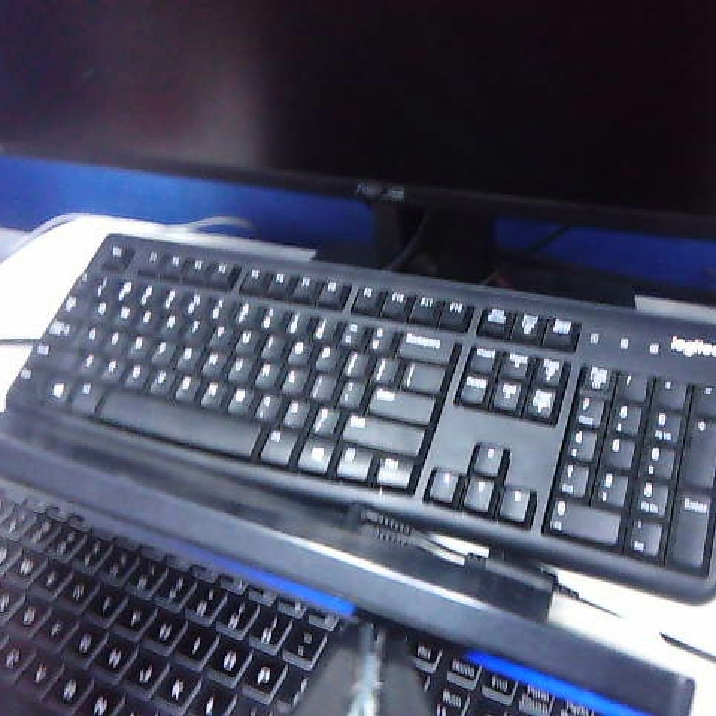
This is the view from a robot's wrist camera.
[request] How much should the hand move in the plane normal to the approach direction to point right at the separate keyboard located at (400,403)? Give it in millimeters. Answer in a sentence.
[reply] The sideways and vertical offset from the gripper's axis to the separate keyboard located at (400,403) is 17 mm to the left and 142 mm down.
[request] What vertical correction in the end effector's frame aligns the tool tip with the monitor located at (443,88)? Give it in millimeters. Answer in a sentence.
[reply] The gripper's vertical error to the monitor located at (443,88), expressed in its own frame, is 25 mm up.
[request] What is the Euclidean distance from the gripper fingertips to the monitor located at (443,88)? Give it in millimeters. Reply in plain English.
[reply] Straight-line range from the fingertips to the monitor located at (443,88): 259 mm.
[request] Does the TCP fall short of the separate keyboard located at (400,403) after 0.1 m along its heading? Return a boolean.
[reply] true
